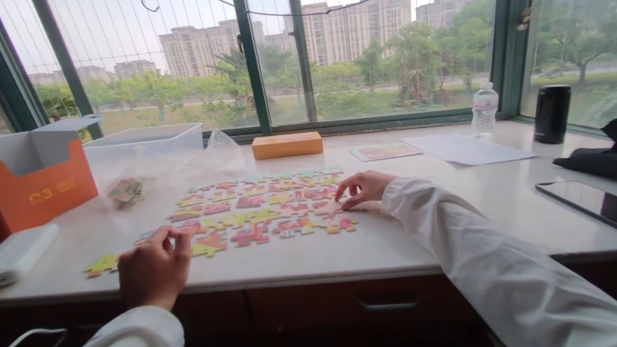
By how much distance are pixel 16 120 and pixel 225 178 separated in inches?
38.54

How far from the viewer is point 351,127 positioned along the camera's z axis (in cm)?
107.1

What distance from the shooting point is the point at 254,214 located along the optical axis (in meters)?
0.533

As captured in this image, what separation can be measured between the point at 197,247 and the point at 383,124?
89.1 cm

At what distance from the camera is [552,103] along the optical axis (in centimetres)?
72.3

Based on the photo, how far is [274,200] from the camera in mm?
579

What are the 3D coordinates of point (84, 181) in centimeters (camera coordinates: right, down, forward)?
(-55.5, 2.5, 64.5)

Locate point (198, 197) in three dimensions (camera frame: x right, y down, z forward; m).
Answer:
(-0.252, 0.070, 0.621)

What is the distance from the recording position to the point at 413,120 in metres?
1.045

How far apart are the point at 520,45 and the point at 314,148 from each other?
93.9cm

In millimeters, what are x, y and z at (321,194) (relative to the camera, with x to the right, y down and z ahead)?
(26, 52, 589)

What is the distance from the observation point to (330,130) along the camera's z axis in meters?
1.056

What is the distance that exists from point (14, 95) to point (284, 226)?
4.068 ft

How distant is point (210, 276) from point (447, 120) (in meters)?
1.093

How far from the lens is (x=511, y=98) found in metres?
1.039

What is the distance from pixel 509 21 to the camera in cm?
84.8

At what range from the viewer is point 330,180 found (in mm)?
650
